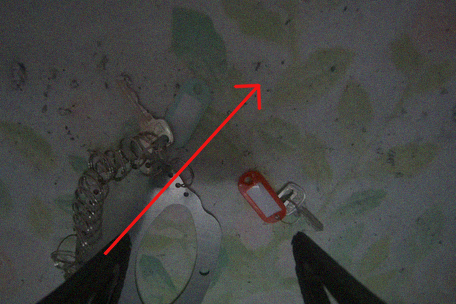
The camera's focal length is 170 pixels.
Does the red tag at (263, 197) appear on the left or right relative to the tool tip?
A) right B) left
A
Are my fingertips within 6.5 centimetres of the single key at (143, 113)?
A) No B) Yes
A
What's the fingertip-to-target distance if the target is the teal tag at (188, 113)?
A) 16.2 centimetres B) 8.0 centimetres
B
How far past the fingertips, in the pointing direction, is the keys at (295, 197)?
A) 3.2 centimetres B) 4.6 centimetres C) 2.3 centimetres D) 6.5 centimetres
B
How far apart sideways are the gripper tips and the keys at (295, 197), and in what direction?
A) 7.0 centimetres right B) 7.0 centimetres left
A
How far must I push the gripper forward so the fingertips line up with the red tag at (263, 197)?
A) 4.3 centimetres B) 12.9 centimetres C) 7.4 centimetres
A
